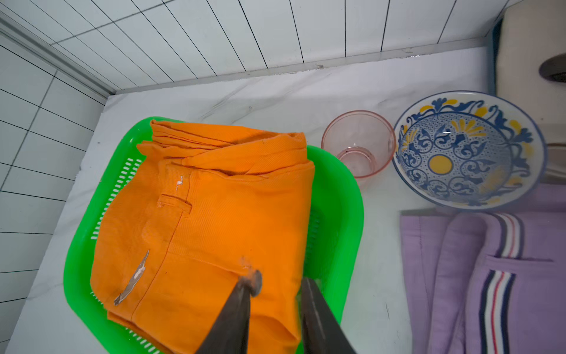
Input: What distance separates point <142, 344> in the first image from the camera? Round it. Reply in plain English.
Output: 22 cm, roughly.
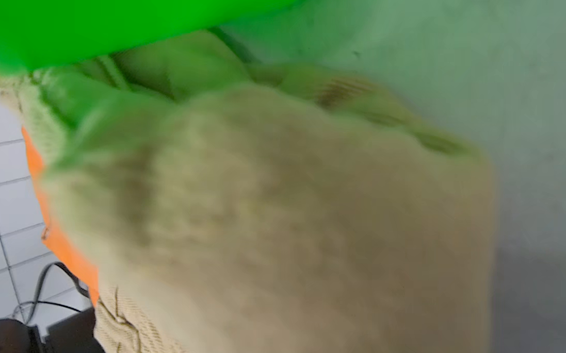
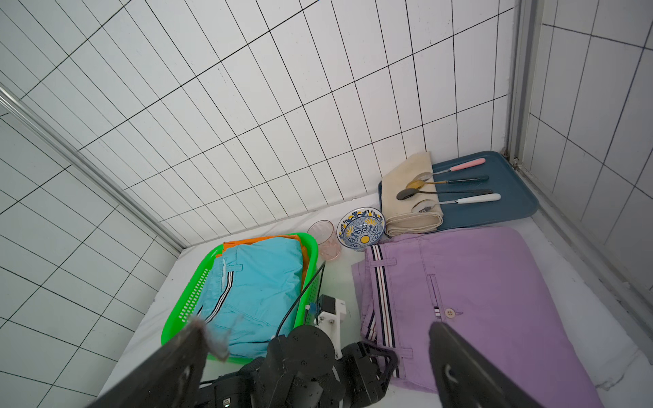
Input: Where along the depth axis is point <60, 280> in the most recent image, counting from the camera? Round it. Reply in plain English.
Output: Depth: 61 cm.
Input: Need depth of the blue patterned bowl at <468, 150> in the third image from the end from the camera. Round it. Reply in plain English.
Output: Looks like 23 cm.
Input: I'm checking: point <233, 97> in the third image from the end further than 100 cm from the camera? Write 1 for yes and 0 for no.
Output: 0
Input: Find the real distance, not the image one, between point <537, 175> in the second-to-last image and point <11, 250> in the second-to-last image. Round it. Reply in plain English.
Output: approx 79 cm
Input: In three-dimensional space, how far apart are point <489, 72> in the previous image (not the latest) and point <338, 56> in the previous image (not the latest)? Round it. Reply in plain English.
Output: Around 4 cm, point to point.
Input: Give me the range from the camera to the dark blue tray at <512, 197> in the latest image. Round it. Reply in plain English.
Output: 49 cm from the camera.
